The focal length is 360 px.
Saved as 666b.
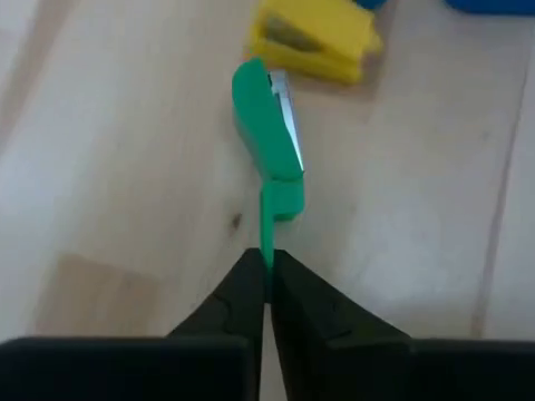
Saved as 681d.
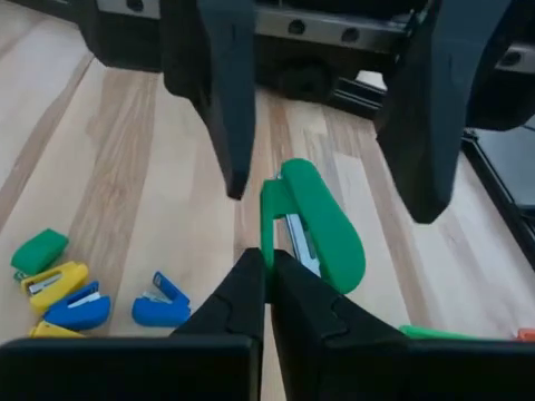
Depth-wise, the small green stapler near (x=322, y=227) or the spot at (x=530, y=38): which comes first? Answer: the small green stapler near (x=322, y=227)
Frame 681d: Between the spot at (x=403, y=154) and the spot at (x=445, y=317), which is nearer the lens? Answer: the spot at (x=403, y=154)
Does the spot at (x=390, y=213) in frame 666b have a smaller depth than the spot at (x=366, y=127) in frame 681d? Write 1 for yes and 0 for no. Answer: 1
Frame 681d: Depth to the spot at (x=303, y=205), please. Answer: 107 mm
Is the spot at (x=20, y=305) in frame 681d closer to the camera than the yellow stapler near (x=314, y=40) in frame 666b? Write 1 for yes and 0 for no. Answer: 0
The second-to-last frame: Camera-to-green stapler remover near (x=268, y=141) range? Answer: 106 mm
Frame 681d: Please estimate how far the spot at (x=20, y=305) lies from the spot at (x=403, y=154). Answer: 241 mm
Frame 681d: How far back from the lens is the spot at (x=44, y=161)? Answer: 292 mm
